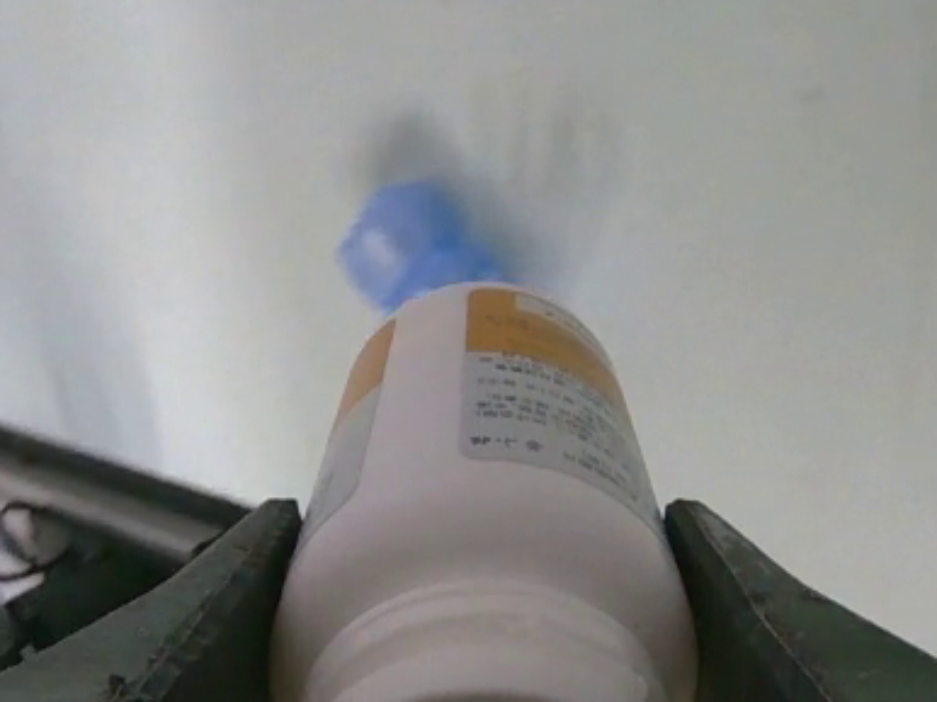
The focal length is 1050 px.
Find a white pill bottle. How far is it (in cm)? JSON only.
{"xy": [486, 642], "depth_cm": 9.5}
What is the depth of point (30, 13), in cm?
49.0
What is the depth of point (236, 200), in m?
0.441
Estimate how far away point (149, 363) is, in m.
0.521
